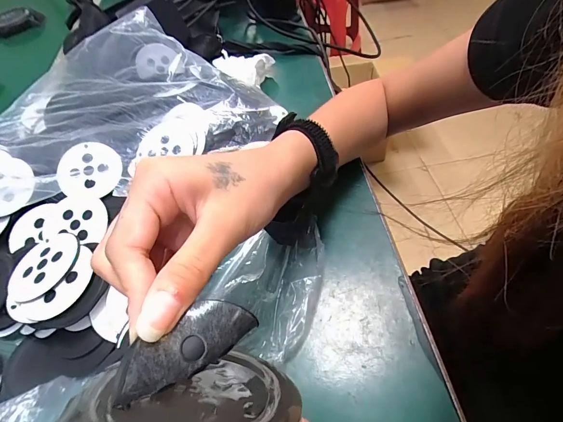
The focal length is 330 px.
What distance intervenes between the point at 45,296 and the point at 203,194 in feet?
0.604

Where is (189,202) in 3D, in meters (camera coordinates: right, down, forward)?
(-0.045, -0.004, 0.160)

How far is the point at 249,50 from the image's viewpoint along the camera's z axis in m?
0.506

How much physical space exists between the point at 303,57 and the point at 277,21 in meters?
0.092

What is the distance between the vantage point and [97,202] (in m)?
0.316

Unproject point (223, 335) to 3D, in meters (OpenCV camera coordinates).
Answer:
(-0.025, 0.054, 0.143)

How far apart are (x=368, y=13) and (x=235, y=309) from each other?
2116 mm

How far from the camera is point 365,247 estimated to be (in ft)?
0.954

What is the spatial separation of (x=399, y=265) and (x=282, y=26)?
1.430 ft

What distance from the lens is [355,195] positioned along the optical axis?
0.324 meters

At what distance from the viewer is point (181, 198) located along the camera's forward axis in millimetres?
157

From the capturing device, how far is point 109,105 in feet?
1.187

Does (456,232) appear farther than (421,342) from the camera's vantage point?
Yes

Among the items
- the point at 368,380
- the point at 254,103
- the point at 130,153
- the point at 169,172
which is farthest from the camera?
the point at 254,103

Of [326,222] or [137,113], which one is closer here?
[326,222]

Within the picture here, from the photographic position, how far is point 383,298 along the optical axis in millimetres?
263

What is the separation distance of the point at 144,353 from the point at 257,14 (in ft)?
1.847

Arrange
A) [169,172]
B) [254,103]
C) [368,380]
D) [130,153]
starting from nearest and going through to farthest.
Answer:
[169,172] → [368,380] → [130,153] → [254,103]

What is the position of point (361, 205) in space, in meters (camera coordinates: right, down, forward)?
(0.078, -0.005, 0.316)

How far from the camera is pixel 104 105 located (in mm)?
363

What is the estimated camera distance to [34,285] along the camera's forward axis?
0.259 m

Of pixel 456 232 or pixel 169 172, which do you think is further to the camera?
pixel 456 232

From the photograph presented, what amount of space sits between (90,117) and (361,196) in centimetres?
30.4
